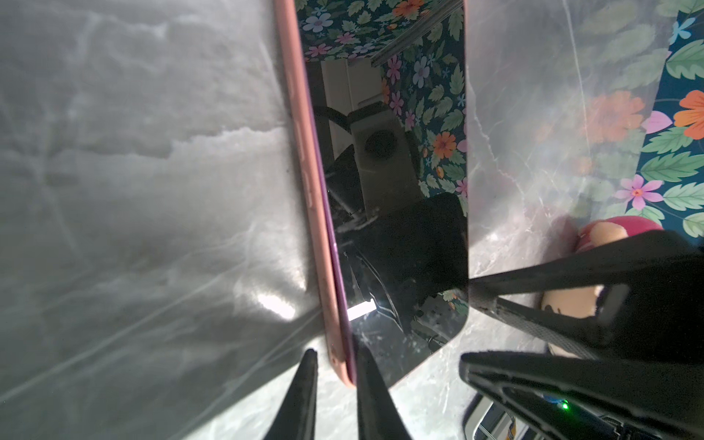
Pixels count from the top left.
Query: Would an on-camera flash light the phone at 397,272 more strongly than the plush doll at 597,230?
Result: Yes
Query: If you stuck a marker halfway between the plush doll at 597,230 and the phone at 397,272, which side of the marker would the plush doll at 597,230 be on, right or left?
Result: Right
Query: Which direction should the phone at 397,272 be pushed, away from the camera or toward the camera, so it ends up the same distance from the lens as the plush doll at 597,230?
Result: Away from the camera
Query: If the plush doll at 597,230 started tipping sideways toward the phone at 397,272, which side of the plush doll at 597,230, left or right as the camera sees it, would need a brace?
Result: Left
